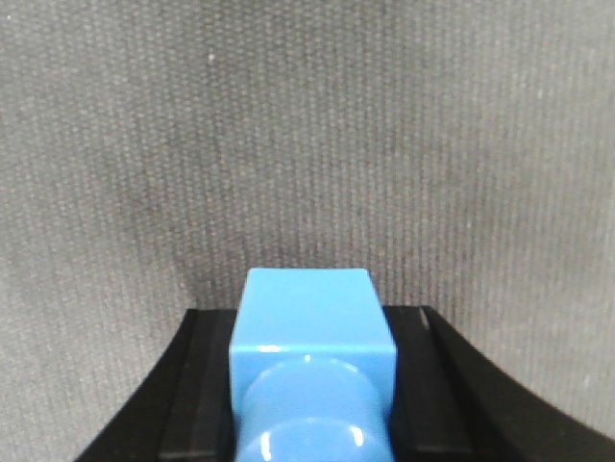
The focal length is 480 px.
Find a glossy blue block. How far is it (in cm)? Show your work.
Position in the image: (312, 353)
Opposite edges: (230, 365), (395, 365)
Size in pixels = 395 - 230 = 165 px
True size ≈ 2.8 cm
Depth = focal length · true size / size in pixels = 480 · 2.8 / 165 = 8.1 cm
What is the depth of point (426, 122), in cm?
12.3
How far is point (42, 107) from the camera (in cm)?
12.0
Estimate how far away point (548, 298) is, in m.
0.137
